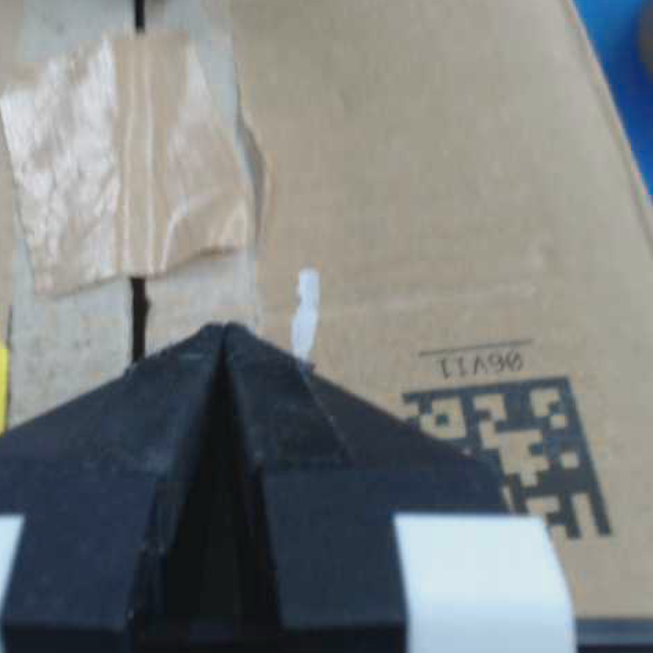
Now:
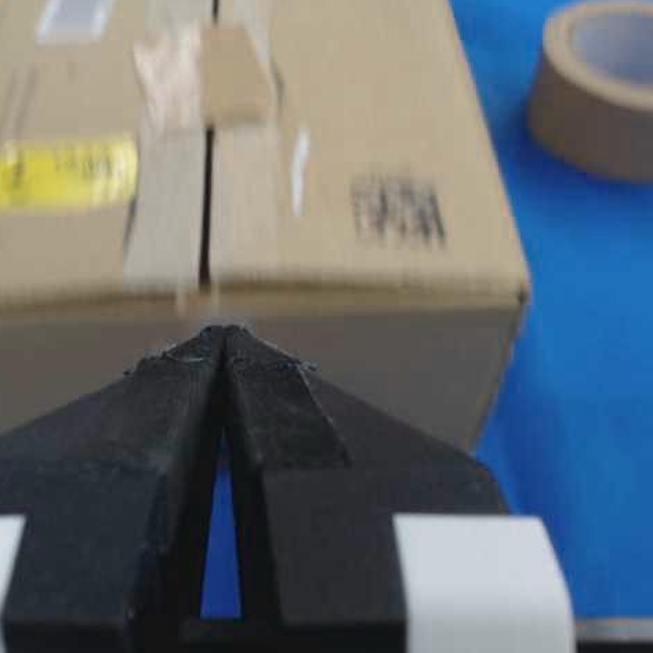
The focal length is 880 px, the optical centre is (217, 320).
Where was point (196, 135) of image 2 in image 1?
[113, 290]
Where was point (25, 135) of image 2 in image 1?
out of view
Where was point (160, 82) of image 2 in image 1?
[46, 162]
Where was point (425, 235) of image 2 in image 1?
[564, 515]
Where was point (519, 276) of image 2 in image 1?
out of view
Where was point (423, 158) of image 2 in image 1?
[539, 305]
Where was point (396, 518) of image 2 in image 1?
on the gripper
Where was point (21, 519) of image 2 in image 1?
on the gripper
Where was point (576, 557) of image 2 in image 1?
out of view
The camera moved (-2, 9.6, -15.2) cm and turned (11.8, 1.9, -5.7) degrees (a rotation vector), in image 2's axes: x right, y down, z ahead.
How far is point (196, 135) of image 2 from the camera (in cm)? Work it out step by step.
Match in image 1: (113, 290)
Lens distortion: small
Corrected for the turn = (113, 290) rotated by (-11.8, -1.9, 5.7) degrees = (76, 461)
Disparity in y = 461 - 135 = 326 px
Pixels from centre = 461 - 320 = 141 px
Depth = (focal length × move down - pixels from centre × move ahead) / disparity = (880 × 9.6 - 141 × (-15.2)) / 326 = (8448 - (-2143.2)) / 326 = 10591.2 / 326 = 32.5 cm
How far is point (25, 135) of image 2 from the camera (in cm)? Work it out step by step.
Match in image 1: out of view, so can't triangulate
Estimated depth ≈ 33.2 cm
